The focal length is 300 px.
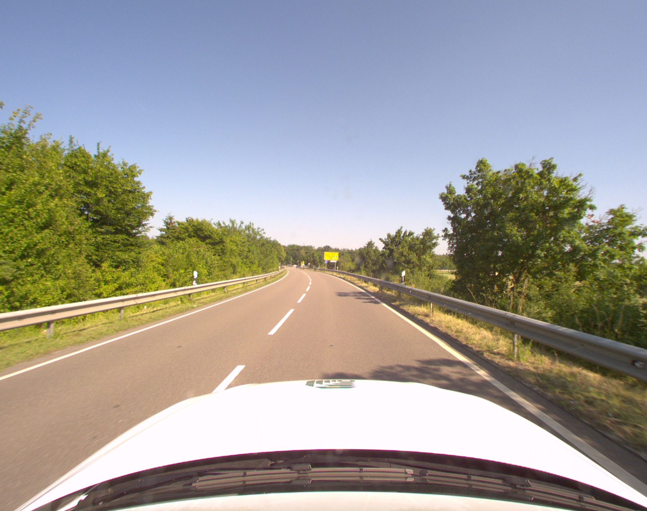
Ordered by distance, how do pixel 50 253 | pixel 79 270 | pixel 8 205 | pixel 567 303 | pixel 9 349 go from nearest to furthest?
1. pixel 9 349
2. pixel 567 303
3. pixel 8 205
4. pixel 50 253
5. pixel 79 270

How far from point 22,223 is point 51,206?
792 mm

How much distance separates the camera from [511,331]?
489 centimetres

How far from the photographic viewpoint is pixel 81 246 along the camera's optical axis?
407 inches

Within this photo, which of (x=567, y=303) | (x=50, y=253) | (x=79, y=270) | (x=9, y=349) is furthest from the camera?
(x=79, y=270)

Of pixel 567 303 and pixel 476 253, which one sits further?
pixel 476 253

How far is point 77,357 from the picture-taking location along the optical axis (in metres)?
5.21

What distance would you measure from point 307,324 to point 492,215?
7.88 meters

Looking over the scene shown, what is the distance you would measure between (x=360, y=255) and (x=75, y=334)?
143 ft

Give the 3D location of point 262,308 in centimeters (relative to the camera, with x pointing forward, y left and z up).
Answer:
(1101, 223, -191)

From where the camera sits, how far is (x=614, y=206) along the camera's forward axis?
25.5 feet

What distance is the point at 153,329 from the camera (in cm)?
735

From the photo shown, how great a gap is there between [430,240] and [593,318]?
726 inches

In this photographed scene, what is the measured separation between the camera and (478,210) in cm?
1260

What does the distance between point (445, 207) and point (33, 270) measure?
14823 millimetres

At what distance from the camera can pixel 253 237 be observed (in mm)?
39979

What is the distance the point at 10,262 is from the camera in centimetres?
778

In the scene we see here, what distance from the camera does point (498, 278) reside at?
13.2m

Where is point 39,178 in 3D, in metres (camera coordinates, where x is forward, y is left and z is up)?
(8.70, 8.00, 2.12)

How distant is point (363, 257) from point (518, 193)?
38.7 meters

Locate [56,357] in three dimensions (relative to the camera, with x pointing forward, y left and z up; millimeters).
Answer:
(5237, 4608, -1757)

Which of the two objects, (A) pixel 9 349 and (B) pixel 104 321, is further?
(B) pixel 104 321
